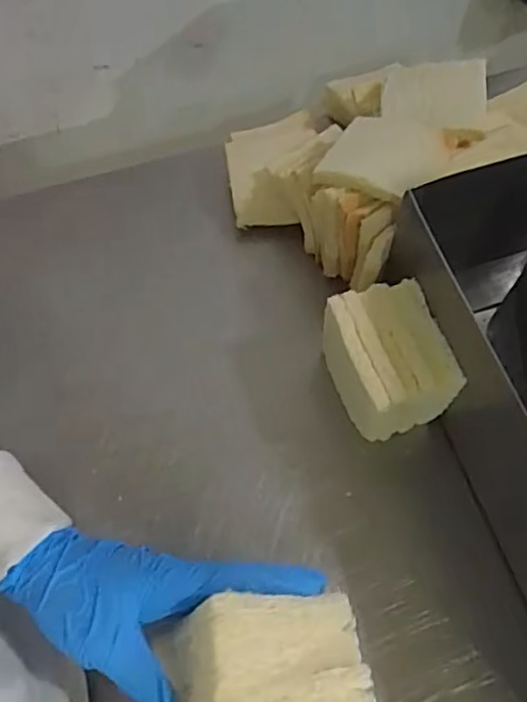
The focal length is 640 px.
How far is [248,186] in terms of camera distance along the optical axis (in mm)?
610

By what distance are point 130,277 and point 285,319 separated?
0.157 m

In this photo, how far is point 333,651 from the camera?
35.8 cm

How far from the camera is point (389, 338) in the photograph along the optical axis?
481 millimetres

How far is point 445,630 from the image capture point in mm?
472

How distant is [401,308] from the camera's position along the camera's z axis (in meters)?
0.488

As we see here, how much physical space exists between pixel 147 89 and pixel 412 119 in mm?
349

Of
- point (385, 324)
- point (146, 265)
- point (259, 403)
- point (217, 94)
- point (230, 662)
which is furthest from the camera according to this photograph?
point (217, 94)

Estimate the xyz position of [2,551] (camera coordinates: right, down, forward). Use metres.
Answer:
(-0.145, 0.111, 0.351)

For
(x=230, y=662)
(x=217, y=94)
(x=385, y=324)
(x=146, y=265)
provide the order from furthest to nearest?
(x=217, y=94) > (x=146, y=265) > (x=385, y=324) > (x=230, y=662)

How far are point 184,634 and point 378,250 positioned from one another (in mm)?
321

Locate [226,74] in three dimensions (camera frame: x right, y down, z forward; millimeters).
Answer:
(-44, -325, 745)

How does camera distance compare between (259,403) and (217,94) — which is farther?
(217,94)

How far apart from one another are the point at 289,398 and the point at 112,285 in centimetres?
20.5

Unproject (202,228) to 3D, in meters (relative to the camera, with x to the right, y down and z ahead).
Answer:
(-0.061, -0.122, 0.631)

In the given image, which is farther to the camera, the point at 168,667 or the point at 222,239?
the point at 222,239

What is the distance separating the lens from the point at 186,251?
2.048ft

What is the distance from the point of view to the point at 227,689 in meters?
0.324

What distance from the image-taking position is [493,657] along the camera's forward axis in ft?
1.529

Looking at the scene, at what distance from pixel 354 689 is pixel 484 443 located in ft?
0.769

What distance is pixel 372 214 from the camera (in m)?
0.524

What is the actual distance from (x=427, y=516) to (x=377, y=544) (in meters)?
0.048

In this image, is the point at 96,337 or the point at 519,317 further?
the point at 96,337
